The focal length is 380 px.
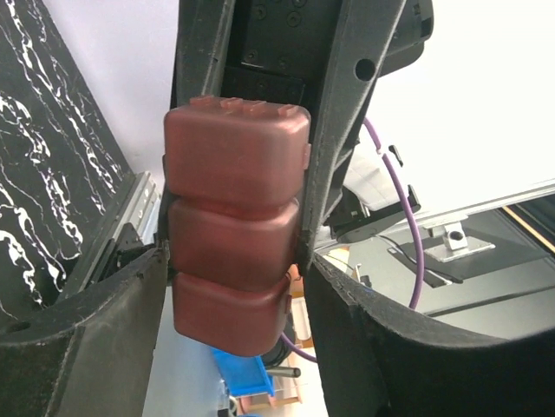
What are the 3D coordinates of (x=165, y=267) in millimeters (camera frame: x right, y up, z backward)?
(-43, -22, -139)

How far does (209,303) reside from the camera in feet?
0.40

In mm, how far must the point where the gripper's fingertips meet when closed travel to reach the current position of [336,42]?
93

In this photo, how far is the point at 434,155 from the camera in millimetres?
852

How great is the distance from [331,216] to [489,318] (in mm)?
3212

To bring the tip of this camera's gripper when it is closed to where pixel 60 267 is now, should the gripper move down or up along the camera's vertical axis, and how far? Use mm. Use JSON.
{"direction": "down", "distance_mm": 55}

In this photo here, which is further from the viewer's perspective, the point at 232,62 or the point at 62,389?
the point at 232,62

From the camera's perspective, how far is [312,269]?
0.421ft

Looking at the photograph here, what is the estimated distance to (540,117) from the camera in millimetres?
835

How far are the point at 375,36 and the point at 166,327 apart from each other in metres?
0.68

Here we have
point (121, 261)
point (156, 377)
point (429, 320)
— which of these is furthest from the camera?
point (156, 377)

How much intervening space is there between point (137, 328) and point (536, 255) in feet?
3.06

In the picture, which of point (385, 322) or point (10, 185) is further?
point (10, 185)

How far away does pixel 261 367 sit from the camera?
93.1cm

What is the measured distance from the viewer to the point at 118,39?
66.0 cm

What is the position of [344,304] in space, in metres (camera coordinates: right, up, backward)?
(0.016, -0.023, -0.093)

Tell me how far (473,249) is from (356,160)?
0.67 meters

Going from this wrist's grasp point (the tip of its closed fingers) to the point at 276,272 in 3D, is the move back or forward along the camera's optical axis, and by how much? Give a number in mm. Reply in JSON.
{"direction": "back", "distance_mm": 30}

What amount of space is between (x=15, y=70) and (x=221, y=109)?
0.50 metres

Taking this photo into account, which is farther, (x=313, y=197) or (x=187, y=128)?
(x=313, y=197)

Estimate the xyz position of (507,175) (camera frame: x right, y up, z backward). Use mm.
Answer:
(518, 75, -900)

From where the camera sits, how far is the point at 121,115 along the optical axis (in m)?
0.73

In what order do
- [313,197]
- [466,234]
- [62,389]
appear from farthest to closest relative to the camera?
[466,234] → [313,197] → [62,389]

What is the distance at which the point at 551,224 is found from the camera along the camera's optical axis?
11.246ft

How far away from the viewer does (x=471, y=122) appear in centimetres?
82.0

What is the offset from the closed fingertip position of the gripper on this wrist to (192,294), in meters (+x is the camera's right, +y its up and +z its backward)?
(-0.010, -0.010, 0.025)

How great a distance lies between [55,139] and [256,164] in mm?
518
